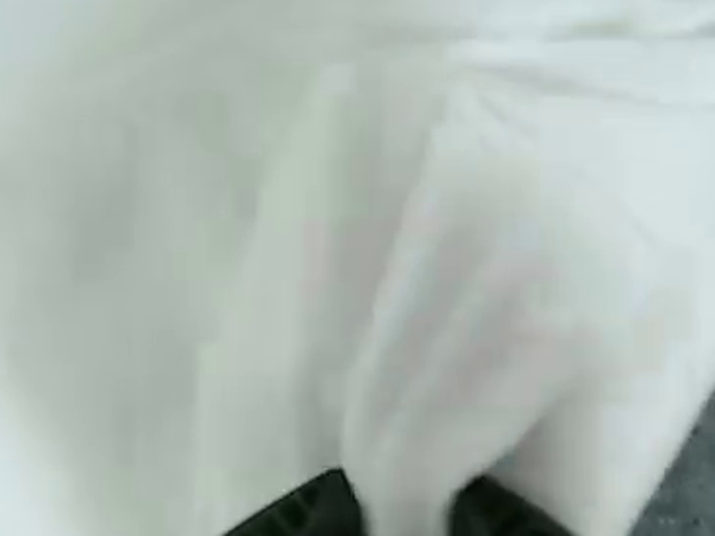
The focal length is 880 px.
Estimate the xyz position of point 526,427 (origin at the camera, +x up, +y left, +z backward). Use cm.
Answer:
(-2.4, -2.6, -13.0)

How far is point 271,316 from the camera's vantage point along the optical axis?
0.138 m

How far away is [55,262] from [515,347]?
75 millimetres

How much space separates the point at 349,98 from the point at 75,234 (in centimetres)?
5.0

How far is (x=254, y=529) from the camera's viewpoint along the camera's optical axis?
124 mm

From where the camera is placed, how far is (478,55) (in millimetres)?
126

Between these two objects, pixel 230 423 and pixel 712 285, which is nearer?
pixel 712 285

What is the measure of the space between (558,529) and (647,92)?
0.204 ft

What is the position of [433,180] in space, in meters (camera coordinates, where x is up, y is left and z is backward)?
(0.013, -0.011, -0.128)

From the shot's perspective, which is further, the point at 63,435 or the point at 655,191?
the point at 63,435

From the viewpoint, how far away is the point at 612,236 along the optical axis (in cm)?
12.4

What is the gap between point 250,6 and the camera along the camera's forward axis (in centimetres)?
13.5

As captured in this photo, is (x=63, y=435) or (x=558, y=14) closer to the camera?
(x=558, y=14)

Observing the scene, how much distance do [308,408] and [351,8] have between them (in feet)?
0.197

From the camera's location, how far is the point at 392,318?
0.131 metres

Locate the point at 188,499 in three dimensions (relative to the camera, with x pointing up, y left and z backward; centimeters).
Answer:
(-3.9, 2.8, -14.6)

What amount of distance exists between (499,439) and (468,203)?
0.036m

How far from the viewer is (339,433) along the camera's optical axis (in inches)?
5.36

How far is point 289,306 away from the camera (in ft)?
0.450

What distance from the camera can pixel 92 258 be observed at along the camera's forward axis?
0.145m

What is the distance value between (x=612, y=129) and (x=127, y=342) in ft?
0.273
